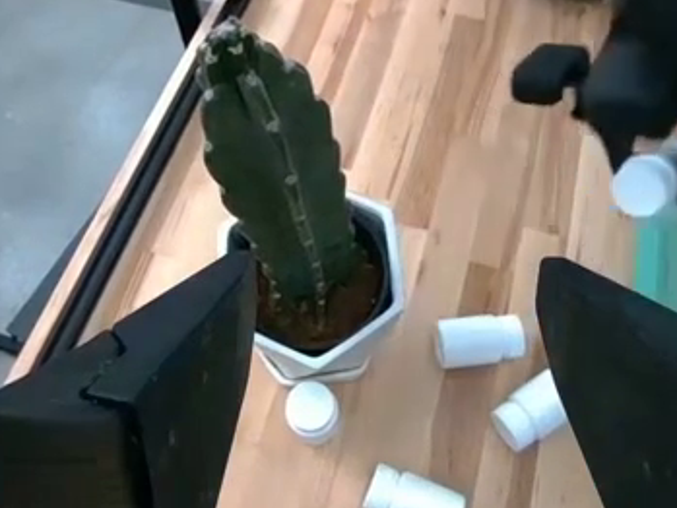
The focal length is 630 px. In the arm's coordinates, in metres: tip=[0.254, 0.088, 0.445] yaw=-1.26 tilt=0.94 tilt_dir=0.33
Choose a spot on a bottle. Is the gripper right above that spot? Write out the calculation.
Bottle: pixel (646, 181)
Spot straight below the gripper: below the picture
Offset right in the picture ≈ 0.178 m
Offset up in the picture ≈ 0.185 m
Picture right, in the arm's axes = (cos(yaw), sin(yaw)) = (cos(-1.26), sin(-1.26)) = (0.306, -0.952)
Picture up, in the arm's axes = (-sin(yaw), cos(yaw)) = (0.952, 0.306)
Move = offset right × picture right + offset up × picture up = 0.178 × (0.306, -0.952) + 0.185 × (0.952, 0.306) = (0.231, -0.113) m
Target = tip + move = (0.254, 0.088) + (0.231, -0.113) = (0.485, -0.025) m
Length of the move = √(0.231² + (-0.113)²) = 0.257 m
Lined up (within 0.02 m)? 0.257 ≥ 0.02, so no
